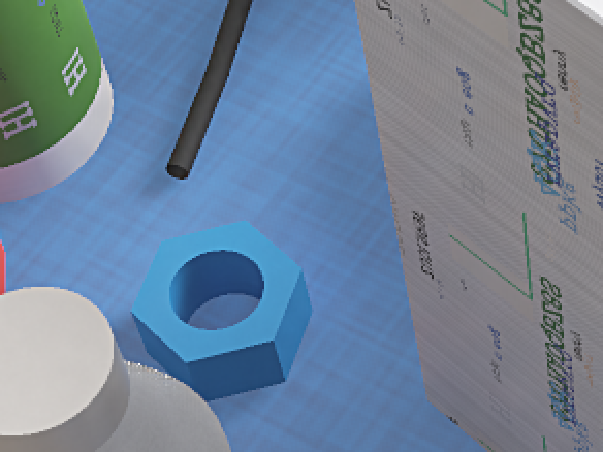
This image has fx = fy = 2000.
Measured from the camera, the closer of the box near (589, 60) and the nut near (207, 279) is the box.
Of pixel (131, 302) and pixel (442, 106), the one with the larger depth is pixel (131, 302).
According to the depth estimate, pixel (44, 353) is 34.8 centimetres from the camera.
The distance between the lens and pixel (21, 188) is 55.9 centimetres.
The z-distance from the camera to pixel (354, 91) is 56.8 centimetres.
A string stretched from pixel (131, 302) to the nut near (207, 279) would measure 2.4 centimetres.
